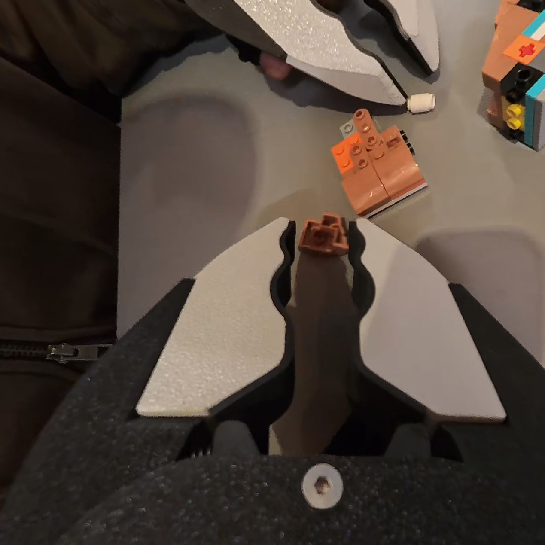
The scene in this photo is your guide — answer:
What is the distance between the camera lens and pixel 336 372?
0.504 ft

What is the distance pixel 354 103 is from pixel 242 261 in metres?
0.12

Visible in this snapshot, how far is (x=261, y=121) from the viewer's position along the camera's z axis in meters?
0.21

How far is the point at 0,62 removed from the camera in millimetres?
247

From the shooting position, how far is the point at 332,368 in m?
0.15

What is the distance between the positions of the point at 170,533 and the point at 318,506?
0.067ft

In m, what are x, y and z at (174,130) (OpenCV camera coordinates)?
(-0.070, -0.106, 0.263)

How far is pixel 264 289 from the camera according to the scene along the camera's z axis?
9.3cm

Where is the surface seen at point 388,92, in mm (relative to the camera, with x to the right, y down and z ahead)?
(52, -80, 142)

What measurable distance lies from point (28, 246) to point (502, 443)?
0.825ft

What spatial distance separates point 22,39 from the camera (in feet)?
0.89

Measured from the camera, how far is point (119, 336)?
0.25 meters

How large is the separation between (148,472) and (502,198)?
139 mm

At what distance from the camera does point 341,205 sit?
166mm

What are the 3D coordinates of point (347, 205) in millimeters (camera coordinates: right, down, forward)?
(38, -33, 164)

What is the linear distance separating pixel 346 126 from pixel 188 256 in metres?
0.12

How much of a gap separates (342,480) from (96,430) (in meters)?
0.04

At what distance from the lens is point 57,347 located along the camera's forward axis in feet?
0.73
